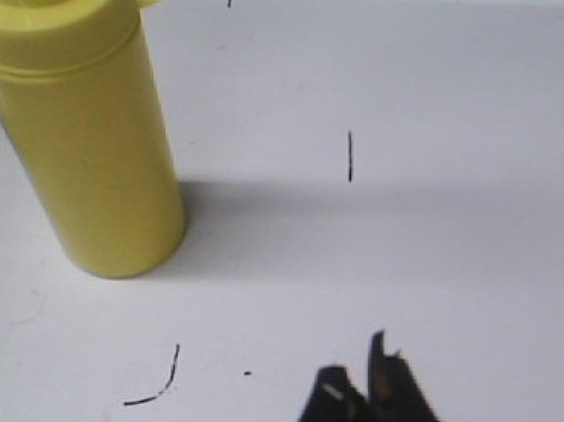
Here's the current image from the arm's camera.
[request] Is the spot at pixel (x=506, y=234) located more distant from the camera compared to the spot at pixel (x=243, y=58)?
[reply] No.
[request] How much distance separates the camera from the spot at pixel (x=326, y=91), in centimeters? Round it.
[reply] It's about 46 cm away.
[request] Could you estimate how far the spot at pixel (x=216, y=272) is from the camera, in centimeters? Round it.
[reply] Depth: 39 cm.
